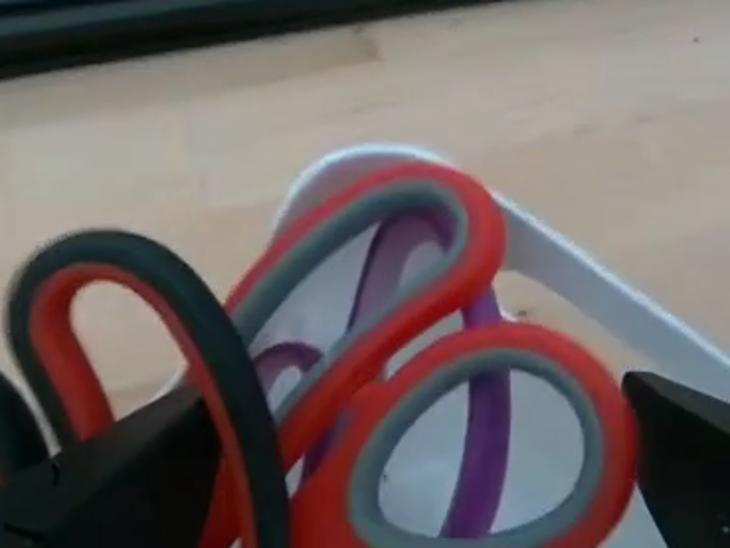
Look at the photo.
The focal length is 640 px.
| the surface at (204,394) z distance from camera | 3.7 in |
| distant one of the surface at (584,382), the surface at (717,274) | The surface at (717,274) |
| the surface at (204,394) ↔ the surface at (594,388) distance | 2.3 in |
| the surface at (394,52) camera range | 9.5 in |
